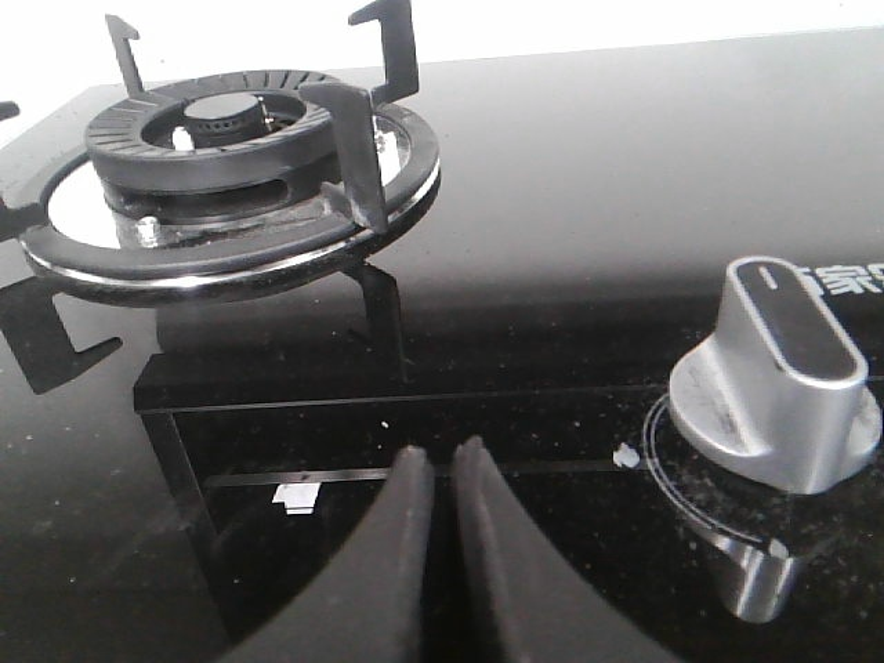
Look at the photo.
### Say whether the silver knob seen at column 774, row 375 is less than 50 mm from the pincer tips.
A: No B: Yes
A

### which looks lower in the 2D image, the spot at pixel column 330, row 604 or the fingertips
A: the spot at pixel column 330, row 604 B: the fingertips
A

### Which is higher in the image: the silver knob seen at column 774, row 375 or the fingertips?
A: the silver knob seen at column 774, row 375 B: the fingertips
A

